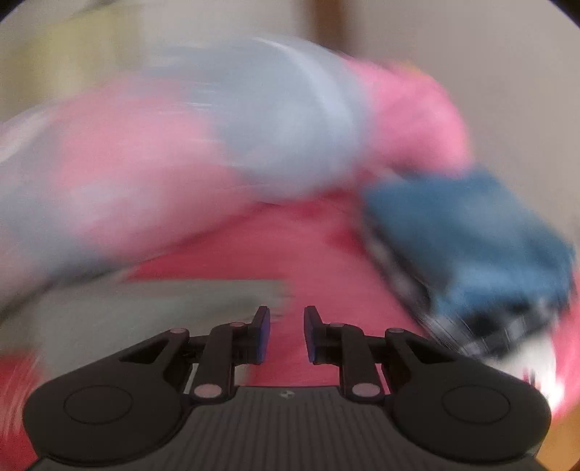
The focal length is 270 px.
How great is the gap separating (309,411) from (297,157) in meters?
0.26

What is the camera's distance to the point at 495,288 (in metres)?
0.17

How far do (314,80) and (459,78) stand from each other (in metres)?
1.11

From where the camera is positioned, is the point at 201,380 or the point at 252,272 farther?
the point at 252,272

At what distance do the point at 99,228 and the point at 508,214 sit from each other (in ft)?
1.56

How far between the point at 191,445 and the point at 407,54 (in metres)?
1.71

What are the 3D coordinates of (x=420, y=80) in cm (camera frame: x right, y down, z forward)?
(23.9, -29.5, 37.1)

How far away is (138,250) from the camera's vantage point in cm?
25.8

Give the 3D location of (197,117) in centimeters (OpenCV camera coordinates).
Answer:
(-9.4, -13.4, 24.7)

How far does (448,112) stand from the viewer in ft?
1.27

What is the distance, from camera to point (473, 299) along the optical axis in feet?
0.60

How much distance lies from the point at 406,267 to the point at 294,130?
0.627 feet

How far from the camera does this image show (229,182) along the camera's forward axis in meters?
0.26

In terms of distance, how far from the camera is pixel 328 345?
3.63 inches

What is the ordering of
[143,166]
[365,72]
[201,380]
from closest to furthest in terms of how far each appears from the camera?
1. [201,380]
2. [143,166]
3. [365,72]

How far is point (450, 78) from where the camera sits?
35.43 inches

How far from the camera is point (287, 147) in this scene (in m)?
0.27

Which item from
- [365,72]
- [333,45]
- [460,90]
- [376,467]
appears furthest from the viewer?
[333,45]

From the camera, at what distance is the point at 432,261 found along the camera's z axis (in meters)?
0.22

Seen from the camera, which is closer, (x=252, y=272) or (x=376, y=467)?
(x=376, y=467)

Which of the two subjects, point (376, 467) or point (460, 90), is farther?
point (460, 90)

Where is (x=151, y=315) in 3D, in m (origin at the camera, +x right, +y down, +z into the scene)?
(-0.154, 0.080, 0.271)

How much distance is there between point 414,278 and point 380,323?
6.0 cm
